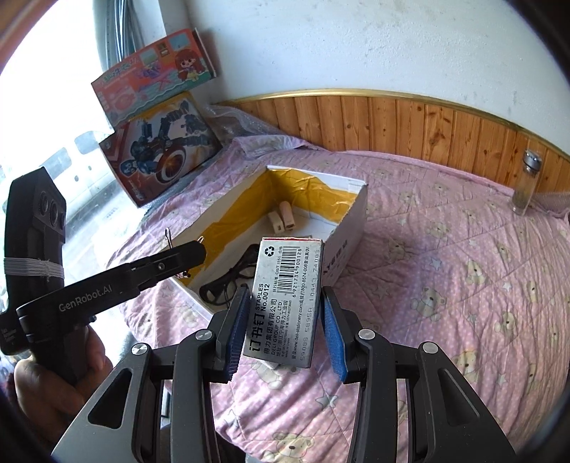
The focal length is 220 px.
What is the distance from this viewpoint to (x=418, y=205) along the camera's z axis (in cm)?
45.3

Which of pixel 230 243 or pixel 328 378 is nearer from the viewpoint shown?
pixel 328 378

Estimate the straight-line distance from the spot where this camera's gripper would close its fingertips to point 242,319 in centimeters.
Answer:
3.8

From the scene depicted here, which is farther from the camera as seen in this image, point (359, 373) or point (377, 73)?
point (377, 73)

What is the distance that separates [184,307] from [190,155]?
668 millimetres

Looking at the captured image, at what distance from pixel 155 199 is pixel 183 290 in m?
0.579

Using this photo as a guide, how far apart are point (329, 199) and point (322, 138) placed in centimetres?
44.1

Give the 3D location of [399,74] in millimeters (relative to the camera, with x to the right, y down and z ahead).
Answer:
(341, -471, 441)

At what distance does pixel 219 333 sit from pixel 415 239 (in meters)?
0.418

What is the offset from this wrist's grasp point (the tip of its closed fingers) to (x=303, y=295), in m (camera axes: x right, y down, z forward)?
(0.010, -0.007, -0.022)

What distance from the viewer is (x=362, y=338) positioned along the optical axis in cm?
7.4

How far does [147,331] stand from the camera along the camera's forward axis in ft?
1.098

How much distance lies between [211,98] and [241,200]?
806mm

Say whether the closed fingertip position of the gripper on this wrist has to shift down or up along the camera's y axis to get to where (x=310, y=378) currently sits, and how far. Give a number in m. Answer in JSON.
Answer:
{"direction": "down", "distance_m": 0.152}

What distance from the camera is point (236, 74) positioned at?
730 mm

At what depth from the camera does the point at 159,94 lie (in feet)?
2.173

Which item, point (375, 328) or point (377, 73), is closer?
point (375, 328)

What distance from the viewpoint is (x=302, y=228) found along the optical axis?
0.469 meters

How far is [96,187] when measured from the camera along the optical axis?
2.916 metres

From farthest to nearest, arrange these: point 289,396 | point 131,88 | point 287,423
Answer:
point 131,88 > point 289,396 > point 287,423

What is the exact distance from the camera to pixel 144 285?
10.7cm

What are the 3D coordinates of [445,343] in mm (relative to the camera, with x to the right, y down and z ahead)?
(238, 157, 225)

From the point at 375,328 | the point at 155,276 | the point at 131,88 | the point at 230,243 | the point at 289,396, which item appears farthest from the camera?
the point at 131,88

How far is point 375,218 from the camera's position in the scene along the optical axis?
17.72 inches

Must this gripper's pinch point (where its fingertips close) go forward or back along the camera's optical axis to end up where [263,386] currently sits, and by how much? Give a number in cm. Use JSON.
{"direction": "forward", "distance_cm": 11.7}

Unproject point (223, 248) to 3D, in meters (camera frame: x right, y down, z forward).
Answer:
(-0.117, 0.025, 0.430)

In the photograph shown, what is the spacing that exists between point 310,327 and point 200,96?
1.082m
